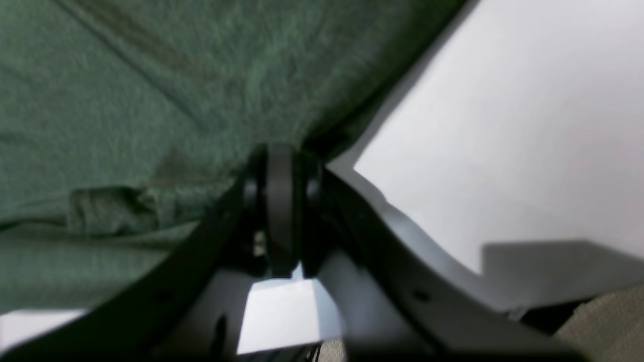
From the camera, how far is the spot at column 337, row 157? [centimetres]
12.0
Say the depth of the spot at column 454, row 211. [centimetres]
11.7
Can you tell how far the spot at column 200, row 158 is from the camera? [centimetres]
13.8
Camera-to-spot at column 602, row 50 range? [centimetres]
10.0
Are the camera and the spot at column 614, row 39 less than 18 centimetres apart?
Yes.
